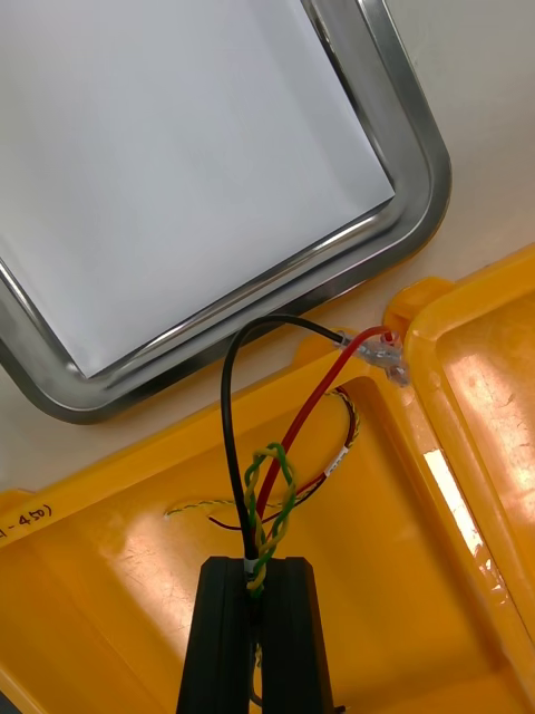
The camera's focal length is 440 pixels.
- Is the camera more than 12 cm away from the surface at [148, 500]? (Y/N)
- Y
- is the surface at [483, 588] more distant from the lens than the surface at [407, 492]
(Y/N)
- N
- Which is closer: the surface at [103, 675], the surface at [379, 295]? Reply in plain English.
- The closer one is the surface at [379, 295].
